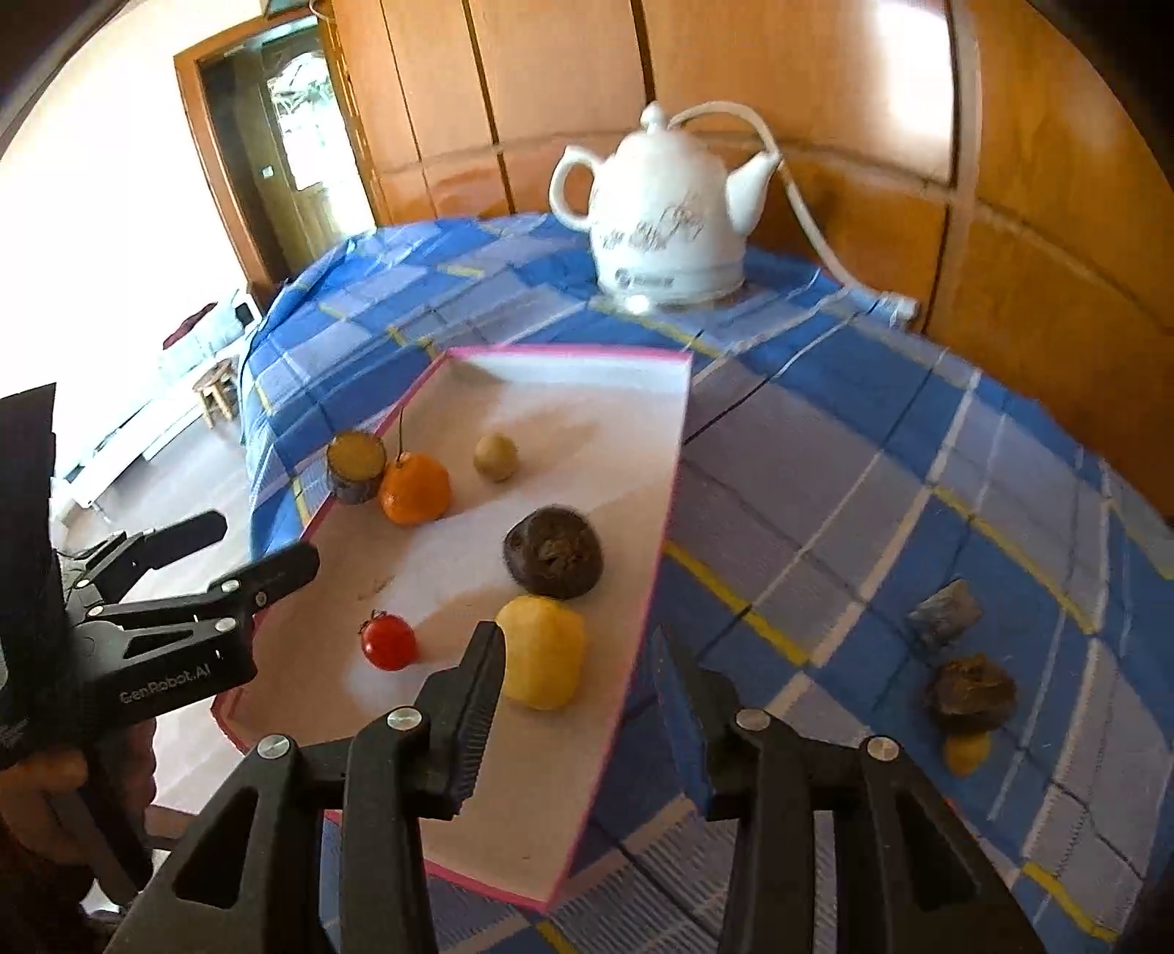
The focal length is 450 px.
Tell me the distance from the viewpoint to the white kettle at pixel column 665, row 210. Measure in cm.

31 cm

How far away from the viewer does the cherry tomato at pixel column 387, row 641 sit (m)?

0.18 m

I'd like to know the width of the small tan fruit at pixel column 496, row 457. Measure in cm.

3 cm

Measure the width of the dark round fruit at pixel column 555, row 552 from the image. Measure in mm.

43 mm

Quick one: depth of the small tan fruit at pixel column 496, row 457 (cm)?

25 cm

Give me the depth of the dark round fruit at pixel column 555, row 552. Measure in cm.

19 cm

